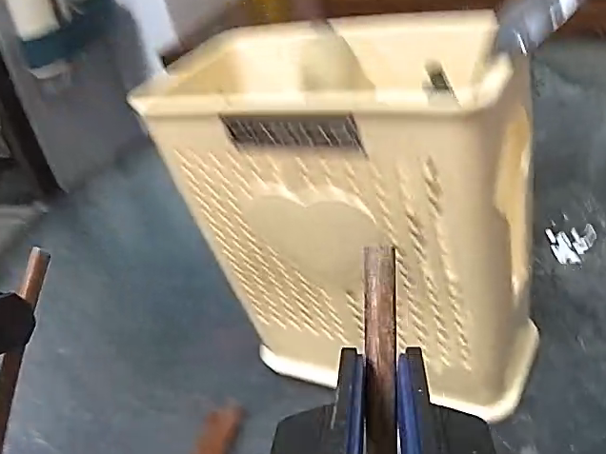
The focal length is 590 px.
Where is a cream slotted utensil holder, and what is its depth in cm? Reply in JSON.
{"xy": [358, 208], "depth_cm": 19.4}
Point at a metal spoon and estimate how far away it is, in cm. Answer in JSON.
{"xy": [543, 5], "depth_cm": 16.6}
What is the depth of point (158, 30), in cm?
96.2
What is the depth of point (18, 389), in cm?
31.6
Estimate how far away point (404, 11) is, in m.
0.772
